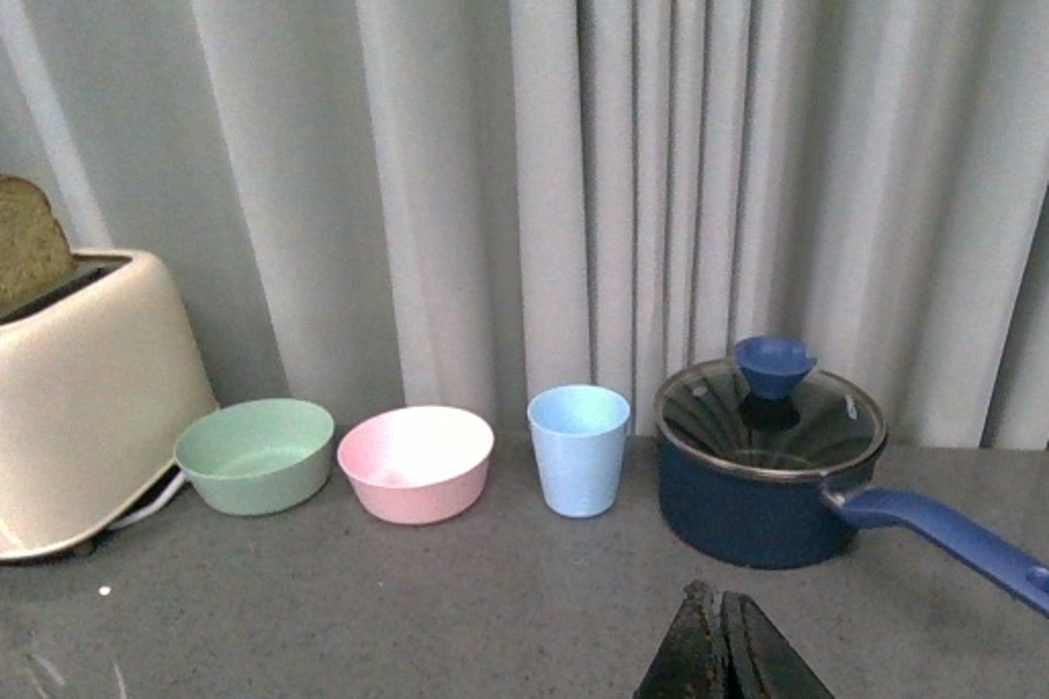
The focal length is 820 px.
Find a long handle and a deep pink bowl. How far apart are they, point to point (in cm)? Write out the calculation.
Long handle: at (1045, 589), depth ≈ 42.4 cm
Deep pink bowl: at (414, 464), depth ≈ 66.7 cm
Gap in the image plane ≈ 39.9 cm
Depth gap = 66.7 − 42.4 = 24.3 cm
Total distance = √(gap in the image plane² + depth gap²) = √(39.9² + 24.3²) = 46.7 cm
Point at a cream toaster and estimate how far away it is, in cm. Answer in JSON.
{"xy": [90, 379], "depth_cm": 56.8}
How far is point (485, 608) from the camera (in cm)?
53.6
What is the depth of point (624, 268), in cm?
64.4
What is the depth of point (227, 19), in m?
0.55
